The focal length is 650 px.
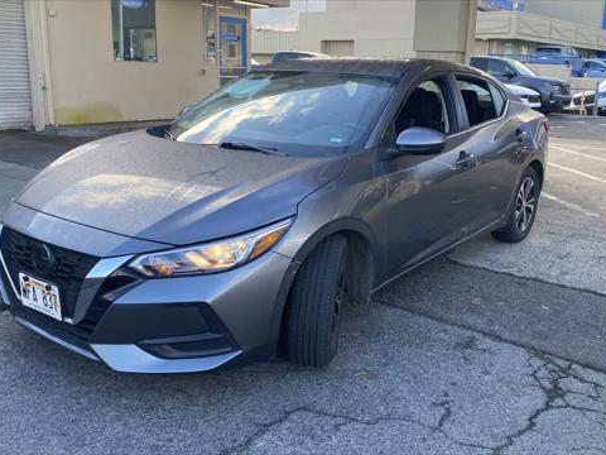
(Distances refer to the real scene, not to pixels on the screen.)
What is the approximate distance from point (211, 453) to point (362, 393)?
0.86m

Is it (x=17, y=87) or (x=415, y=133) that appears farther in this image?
(x=17, y=87)

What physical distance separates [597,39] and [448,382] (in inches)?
2111

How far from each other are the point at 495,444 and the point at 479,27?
41.4 metres

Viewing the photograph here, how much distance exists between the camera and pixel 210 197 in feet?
9.99

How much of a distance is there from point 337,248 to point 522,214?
3.13 metres

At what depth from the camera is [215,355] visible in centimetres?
289

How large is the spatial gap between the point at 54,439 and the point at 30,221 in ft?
3.41

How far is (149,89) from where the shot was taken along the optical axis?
13162mm

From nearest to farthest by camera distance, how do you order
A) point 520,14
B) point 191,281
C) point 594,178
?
point 191,281 < point 594,178 < point 520,14

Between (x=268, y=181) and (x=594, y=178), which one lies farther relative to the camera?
(x=594, y=178)

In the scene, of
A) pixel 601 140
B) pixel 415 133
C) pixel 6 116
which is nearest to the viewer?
pixel 415 133

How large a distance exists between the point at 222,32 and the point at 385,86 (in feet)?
38.0

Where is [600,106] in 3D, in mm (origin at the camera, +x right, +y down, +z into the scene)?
(9973, -4043, 21553)

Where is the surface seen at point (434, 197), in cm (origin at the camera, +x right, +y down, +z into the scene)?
(86, -19, 419)

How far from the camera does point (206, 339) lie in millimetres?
2862

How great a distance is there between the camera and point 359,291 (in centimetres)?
369

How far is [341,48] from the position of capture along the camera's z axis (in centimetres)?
3983

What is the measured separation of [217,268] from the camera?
2826 mm

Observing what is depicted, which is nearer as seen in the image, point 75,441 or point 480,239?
point 75,441

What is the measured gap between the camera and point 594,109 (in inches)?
834

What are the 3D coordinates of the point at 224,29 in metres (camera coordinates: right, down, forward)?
(-1.80, -4.51, 14.87)

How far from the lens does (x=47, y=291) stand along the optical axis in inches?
119
